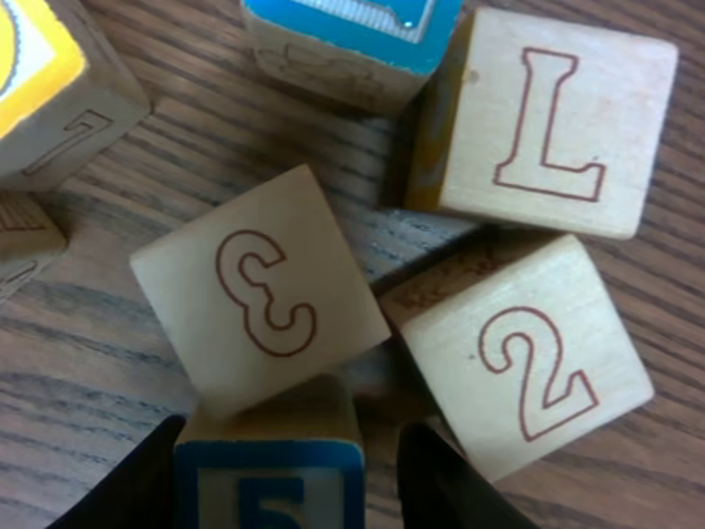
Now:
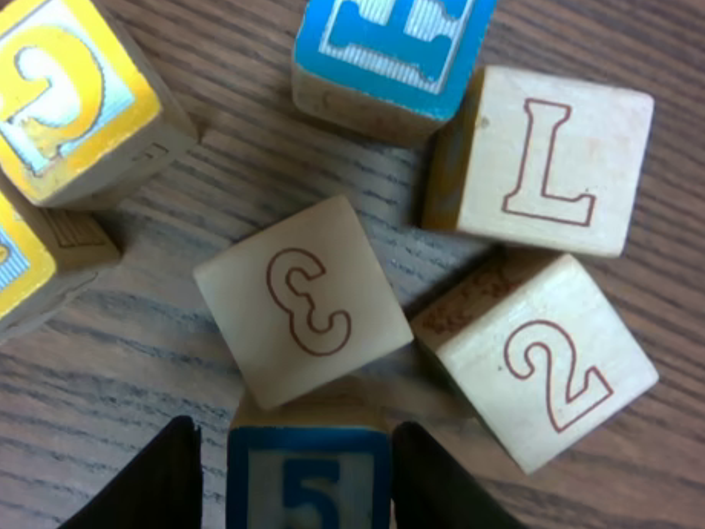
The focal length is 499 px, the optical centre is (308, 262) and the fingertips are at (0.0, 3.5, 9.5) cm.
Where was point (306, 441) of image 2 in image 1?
[264, 457]
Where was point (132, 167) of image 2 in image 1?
[67, 139]
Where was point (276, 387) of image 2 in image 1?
[230, 393]
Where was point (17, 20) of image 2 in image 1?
out of view
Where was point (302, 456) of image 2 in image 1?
[260, 474]
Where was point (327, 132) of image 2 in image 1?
[298, 100]
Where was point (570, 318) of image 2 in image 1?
[562, 310]
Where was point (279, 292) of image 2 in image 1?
[231, 281]
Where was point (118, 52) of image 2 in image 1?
out of view
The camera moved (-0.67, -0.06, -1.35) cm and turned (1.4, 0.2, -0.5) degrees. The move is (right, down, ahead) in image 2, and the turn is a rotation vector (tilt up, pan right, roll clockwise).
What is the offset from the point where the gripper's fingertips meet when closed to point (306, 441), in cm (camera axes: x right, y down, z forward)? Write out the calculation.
Same point in image 1: (264, 457)
Lens distortion: small
Corrected for the turn = (264, 457) rotated by (-1.4, -0.2, 0.5) degrees = (260, 471)
Shift in x = 260 - 306 = -46 px
Pixels from centre = 260 - 308 = -48 px
Depth = (focal length * move right - pixels from centre * move ahead) / shift = (499 * (-0.67) - (-48) * (-1.35)) / (-46) = (-334.33 - 64.8) / (-46) = -399.13 / (-46) = 8.7 cm
Right of the camera = (x - centre x) * depth / focal length = (306 - 308) * 8.7 / 499 = 0.0 cm
Down from the camera = (y - centre y) * depth / focal length = (441 - 262) * 8.7 / 499 = 3.1 cm
From the fingertips = (right, down, depth) - fingertips = (0.0, 3.1, 8.7) - (0.0, 3.5, 9.5) = (0.0, -0.4, -0.8) cm
Between the fingers? yes
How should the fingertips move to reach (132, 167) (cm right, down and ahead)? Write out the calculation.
Same point in image 1: (67, 139)
Lens distortion: small
Corrected for the turn = (67, 139) rotated by (-1.4, -0.2, 0.5) degrees = (67, 150)
Shift in x = 67 - 132 = -65 px
Pixels from centre = 67 - 308 = -241 px
Depth = (focal length * move right - pixels from centre * move ahead) / shift = (499 * (-0.67) - (-241) * (-1.35)) / (-65) = (-334.33 - 325.35) / (-65) = -659.68 / (-65) = 10.1 cm
Right of the camera = (x - centre x) * depth / focal length = (132 - 308) * 10.1 / 499 = -3.6 cm
Down from the camera = (y - centre y) * depth / focal length = (167 - 262) * 10.1 / 499 = -1.9 cm
From the fingertips = (right, down, depth) - fingertips = (-3.6, -1.9, 10.1) - (0.0, 3.5, 9.5) = (-3.6, -5.4, 0.6) cm
Between the fingers? no
